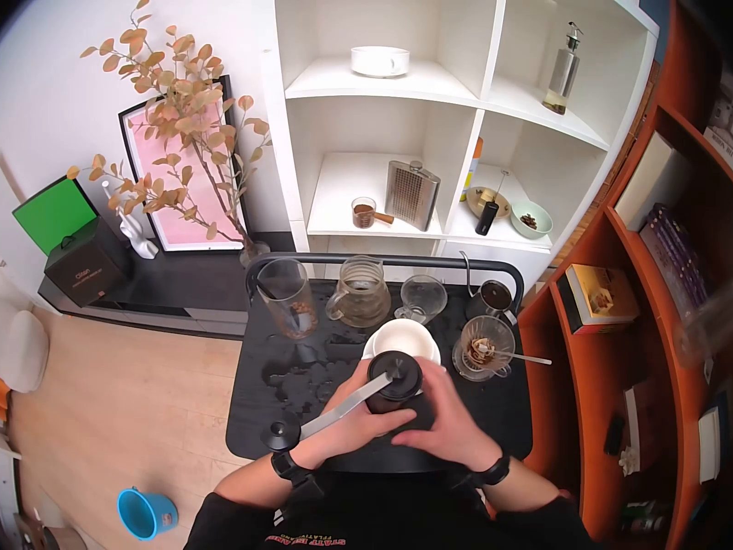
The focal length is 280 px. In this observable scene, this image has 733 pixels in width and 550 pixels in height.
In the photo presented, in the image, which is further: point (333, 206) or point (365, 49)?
point (333, 206)

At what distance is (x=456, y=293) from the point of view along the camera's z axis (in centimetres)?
60.1

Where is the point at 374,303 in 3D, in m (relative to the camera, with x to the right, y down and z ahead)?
(0.015, 0.055, 0.549)

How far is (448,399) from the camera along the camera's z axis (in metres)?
0.283

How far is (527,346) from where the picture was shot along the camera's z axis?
91.5 cm

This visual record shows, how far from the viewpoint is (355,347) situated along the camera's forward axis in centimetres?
53.1

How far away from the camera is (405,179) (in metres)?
0.611

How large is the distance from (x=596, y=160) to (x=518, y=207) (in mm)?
279

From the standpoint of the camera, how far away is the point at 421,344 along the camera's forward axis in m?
0.456

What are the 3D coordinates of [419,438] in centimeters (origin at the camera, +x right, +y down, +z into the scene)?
(5.9, 17.6, 26.5)

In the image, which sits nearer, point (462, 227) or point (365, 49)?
point (365, 49)

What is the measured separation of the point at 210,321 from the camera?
3.736ft

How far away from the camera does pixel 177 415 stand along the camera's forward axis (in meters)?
1.048

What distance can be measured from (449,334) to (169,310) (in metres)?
1.220

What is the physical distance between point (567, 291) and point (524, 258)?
17.6 cm

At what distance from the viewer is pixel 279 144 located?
1.586 ft

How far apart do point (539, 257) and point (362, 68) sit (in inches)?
26.91

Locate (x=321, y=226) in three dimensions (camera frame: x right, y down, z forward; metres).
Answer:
(-0.112, -0.124, 0.699)

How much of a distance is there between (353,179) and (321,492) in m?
0.810

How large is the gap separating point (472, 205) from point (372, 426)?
2.068 feet
